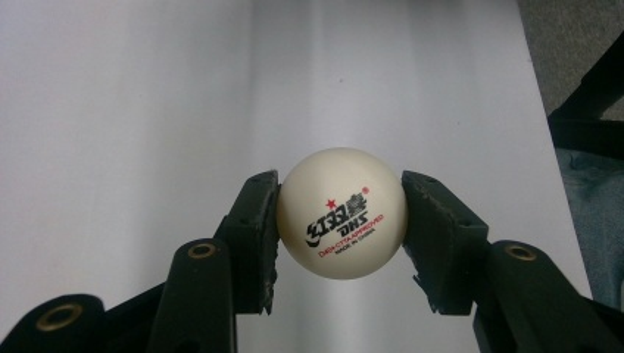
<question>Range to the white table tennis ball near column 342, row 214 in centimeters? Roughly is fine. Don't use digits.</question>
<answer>Eight centimetres</answer>
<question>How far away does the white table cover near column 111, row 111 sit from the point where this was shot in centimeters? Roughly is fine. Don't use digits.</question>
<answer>Twenty-one centimetres</answer>
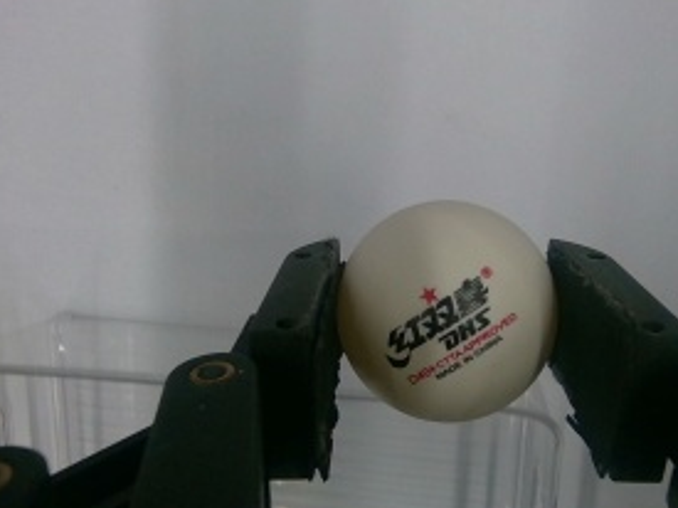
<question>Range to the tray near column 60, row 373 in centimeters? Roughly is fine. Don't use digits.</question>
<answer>Thirty-one centimetres</answer>
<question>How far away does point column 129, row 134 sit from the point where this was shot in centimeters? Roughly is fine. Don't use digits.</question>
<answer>Twenty-seven centimetres</answer>
